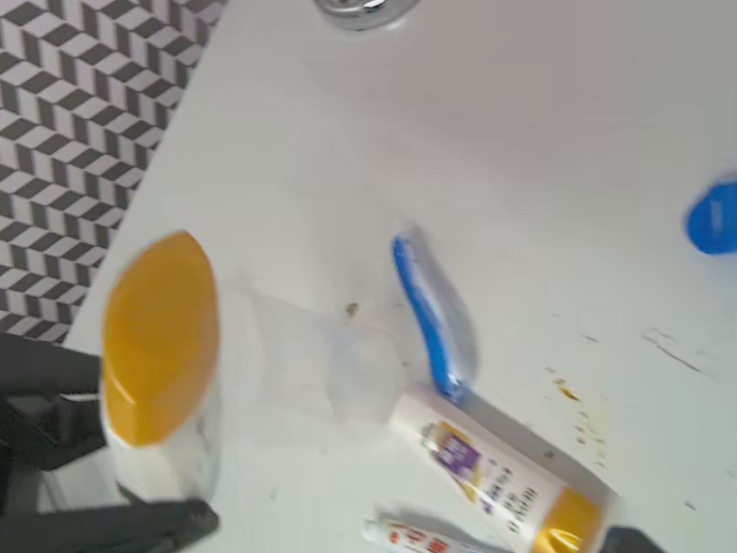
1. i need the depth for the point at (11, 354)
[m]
About 0.188 meters
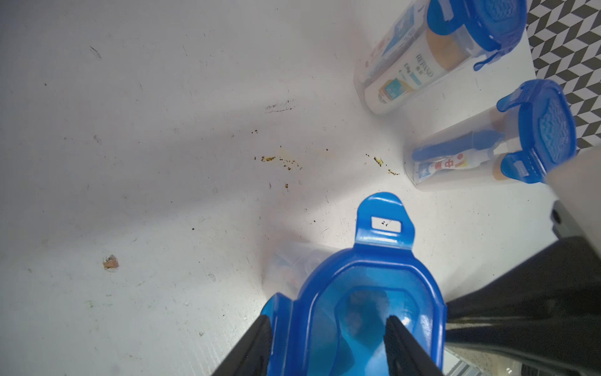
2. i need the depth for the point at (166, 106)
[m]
About 0.215 meters
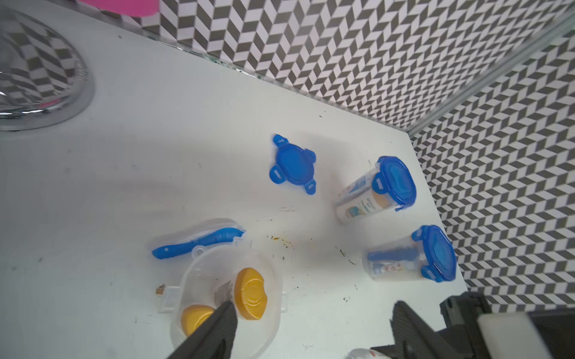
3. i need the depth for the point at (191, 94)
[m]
About 0.355 meters
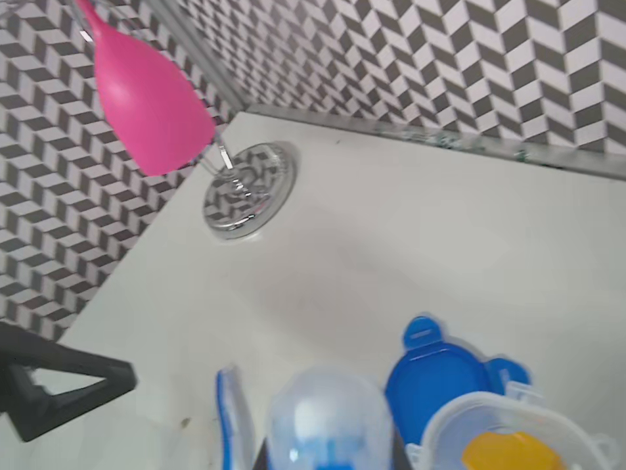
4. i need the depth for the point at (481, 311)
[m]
About 0.370 meters
